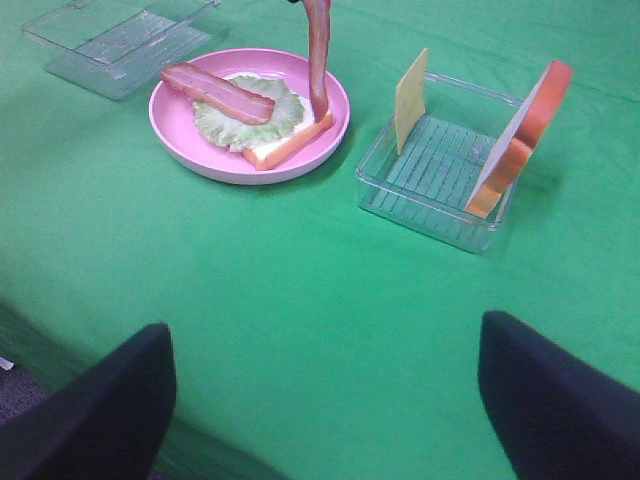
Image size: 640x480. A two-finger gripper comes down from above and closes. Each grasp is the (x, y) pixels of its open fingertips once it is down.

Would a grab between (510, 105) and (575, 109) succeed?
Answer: Yes

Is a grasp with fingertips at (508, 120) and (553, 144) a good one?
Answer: Yes

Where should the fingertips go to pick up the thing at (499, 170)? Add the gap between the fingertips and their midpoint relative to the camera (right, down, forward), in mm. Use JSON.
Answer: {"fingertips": [[514, 107], [565, 123]], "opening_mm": 42, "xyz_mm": [184, -89, 422]}

